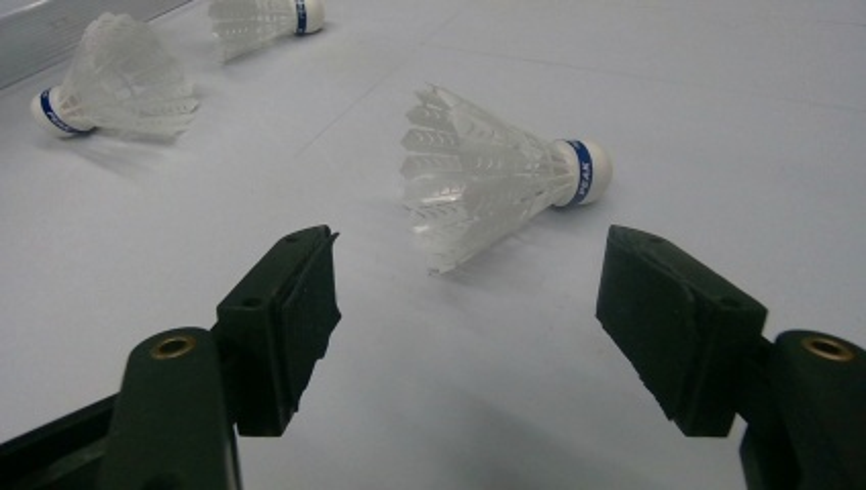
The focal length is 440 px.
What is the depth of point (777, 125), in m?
0.21
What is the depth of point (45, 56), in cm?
33.4
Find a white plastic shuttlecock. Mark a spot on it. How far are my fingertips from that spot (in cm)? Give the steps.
Where the fingertips would meet: at (466, 279), depth ≈ 11.2 cm
White plastic shuttlecock: at (489, 174), depth ≈ 13.8 cm
Forward = object depth - fingertip depth = 13.8 - 11.2 = 2.6 cm
Right of the fingertips ≈ 0.9 cm
Down from the fingertips ≈ -3.0 cm
Total distance = √(forward² + right² + down²) = √(2.6² + 0.9² + (-3.0)²) = 4.1 cm
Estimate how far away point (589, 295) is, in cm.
15.4
